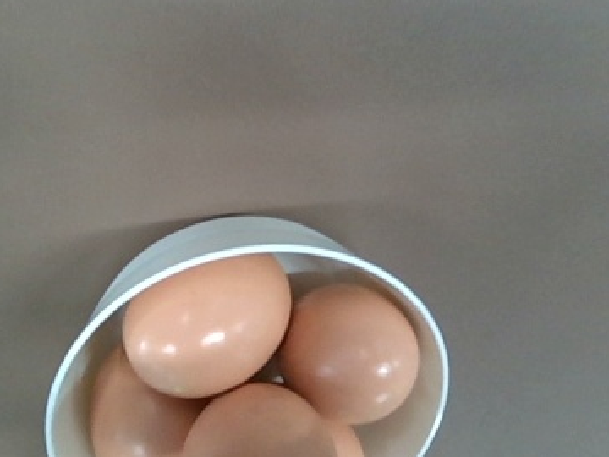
what depth is the surface at <587, 210> at
Answer in millimetres. A rough figure will do. Just the number.
Answer:
244
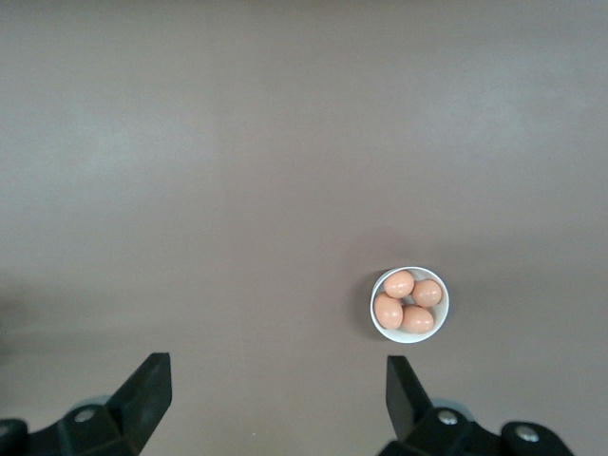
what depth is the surface at <371, 373> at
Answer in millimetres. A rough figure will do. Just the number.
Answer:
604
